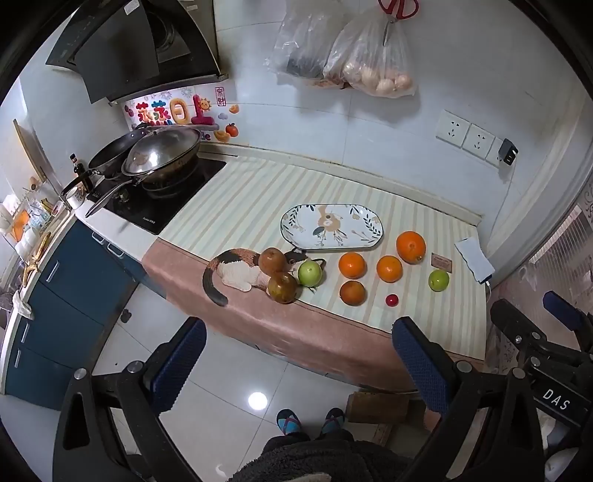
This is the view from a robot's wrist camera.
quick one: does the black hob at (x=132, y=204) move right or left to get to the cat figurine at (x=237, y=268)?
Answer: right
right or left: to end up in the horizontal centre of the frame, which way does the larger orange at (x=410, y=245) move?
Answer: left
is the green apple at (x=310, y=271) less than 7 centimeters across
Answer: yes
